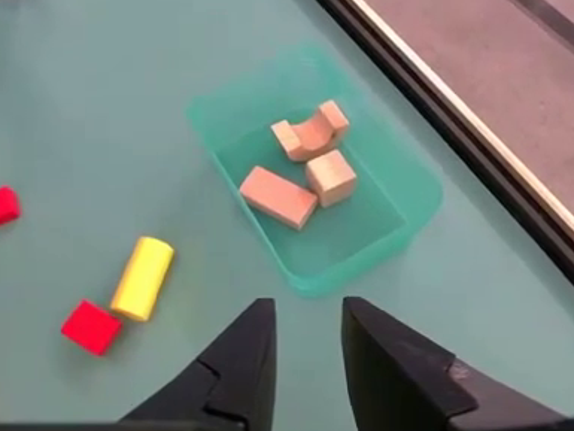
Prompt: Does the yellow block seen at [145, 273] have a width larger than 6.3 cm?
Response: no

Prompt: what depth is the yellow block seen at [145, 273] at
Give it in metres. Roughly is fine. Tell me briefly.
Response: The yellow block seen at [145, 273] has a depth from the camera of 0.37 m.

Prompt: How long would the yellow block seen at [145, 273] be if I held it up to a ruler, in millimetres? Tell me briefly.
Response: Measured end to end, the yellow block seen at [145, 273] is approximately 63 mm.

